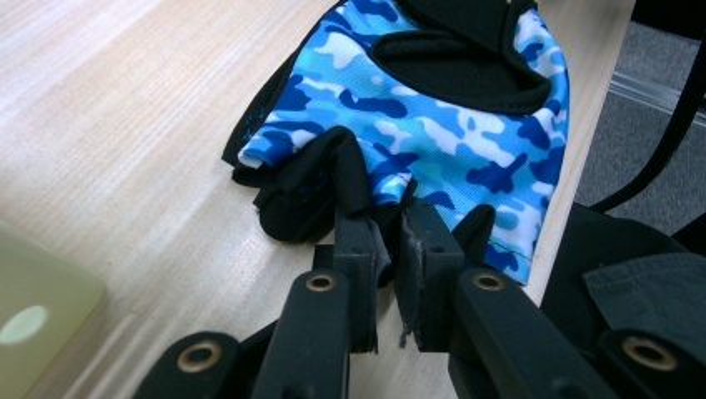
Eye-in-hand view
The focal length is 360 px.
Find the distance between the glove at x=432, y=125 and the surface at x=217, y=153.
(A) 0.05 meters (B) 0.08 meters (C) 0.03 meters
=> (B) 0.08 meters
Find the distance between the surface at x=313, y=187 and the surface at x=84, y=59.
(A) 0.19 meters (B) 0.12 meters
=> (B) 0.12 meters
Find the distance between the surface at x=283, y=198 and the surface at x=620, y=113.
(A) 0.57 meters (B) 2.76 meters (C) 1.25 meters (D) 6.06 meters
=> (C) 1.25 meters
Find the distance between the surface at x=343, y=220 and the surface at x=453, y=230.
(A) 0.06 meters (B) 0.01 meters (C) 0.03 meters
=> (C) 0.03 meters
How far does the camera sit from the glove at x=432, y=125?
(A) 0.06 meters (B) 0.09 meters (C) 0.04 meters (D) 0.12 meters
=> (B) 0.09 meters
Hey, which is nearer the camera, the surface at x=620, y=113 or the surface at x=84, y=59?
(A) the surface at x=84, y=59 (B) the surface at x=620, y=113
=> (A) the surface at x=84, y=59
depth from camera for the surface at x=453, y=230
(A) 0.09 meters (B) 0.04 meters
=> (A) 0.09 meters
